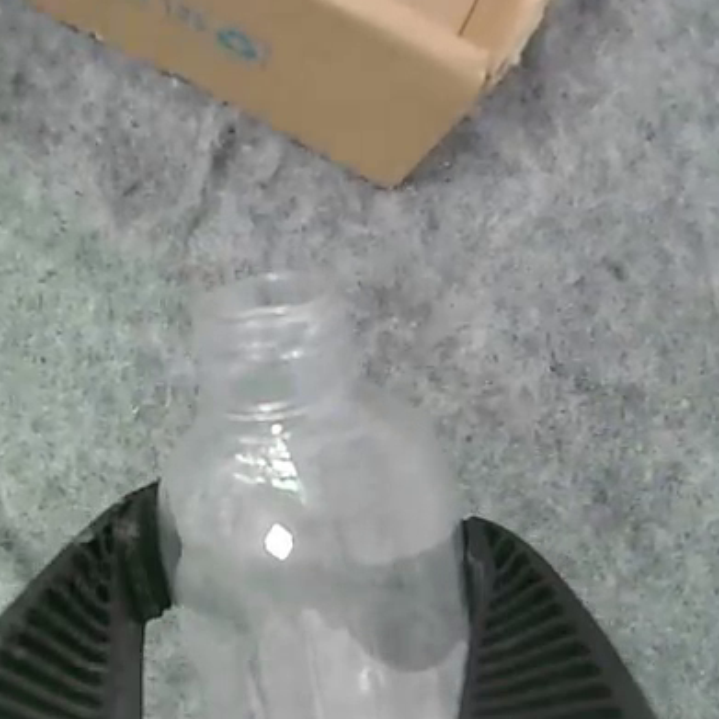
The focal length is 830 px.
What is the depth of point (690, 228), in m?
0.195
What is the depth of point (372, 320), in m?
0.178
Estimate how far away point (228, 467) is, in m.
0.132
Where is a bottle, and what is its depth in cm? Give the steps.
Position in the image: (308, 504)
Endpoints: (169, 567), (458, 548)
Size in pixels = sqrt((458 - 169)^2 + (567 - 548)^2) = 290 px
Real size ≈ 4.6 cm
Depth = focal length * real size / size in pixels = 830 * 4.6 / 290 = 13.2 cm
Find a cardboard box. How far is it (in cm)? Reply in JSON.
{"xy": [361, 54], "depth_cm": 13.3}
